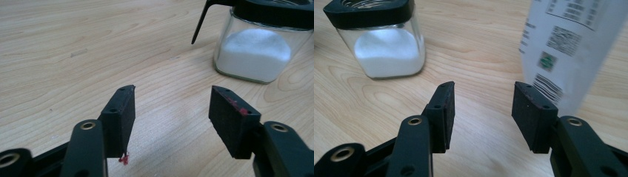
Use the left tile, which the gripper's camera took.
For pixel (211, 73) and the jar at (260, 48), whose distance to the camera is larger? Pixel (211, 73).
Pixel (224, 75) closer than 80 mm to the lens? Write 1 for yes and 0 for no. 0
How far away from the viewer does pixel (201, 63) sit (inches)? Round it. 8 in.
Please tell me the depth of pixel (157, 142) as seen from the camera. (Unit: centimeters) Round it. 13 cm.
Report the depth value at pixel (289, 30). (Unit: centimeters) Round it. 14 cm.
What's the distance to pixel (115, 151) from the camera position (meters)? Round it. 0.07 m.
